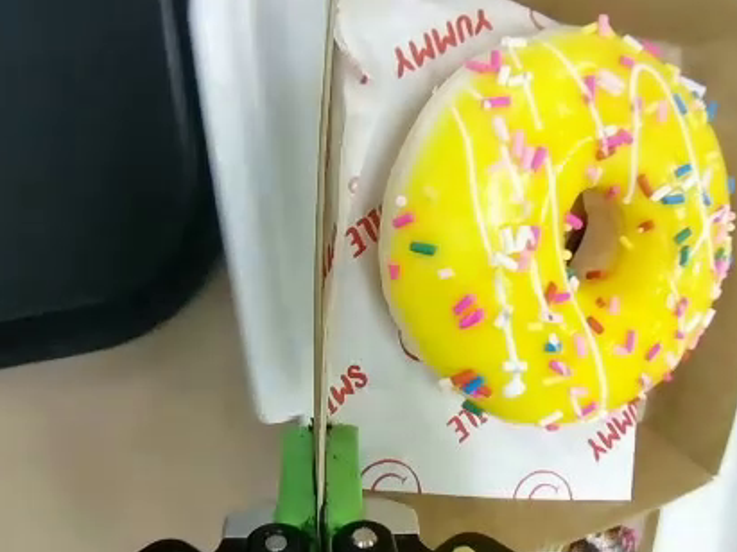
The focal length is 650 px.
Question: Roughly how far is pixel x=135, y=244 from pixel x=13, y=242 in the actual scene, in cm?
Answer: 4.7 cm

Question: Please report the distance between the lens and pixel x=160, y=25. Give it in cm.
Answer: Around 20.0 cm.

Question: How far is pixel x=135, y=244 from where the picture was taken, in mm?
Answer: Estimated at 216 mm.

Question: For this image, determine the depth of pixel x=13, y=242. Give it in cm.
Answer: Estimated at 21.1 cm.

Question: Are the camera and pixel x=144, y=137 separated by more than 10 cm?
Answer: yes

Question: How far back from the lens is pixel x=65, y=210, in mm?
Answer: I'd estimate 210 mm.

